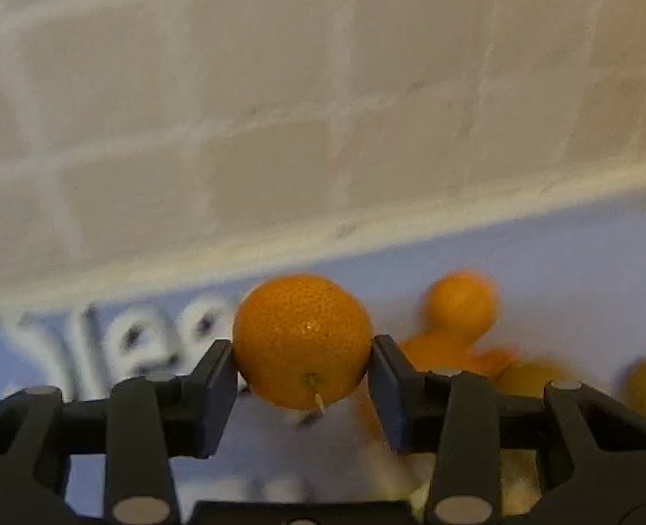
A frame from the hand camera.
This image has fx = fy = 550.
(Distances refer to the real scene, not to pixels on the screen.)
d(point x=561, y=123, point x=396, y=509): 30.9 cm
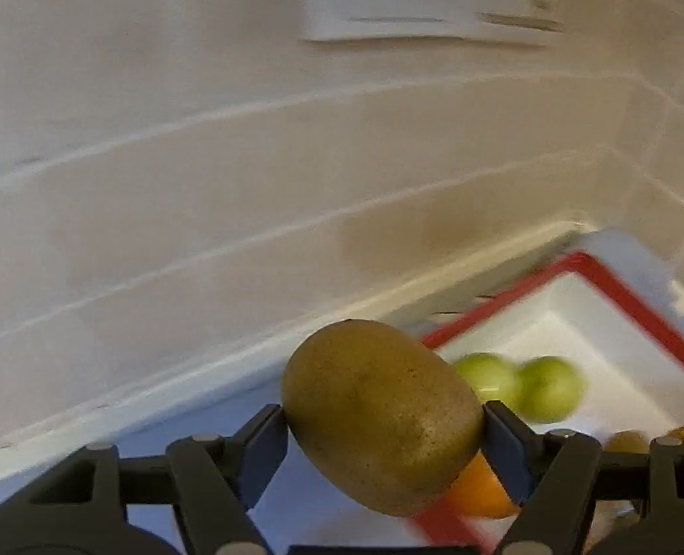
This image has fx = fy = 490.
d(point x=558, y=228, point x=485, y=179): 15.4 cm
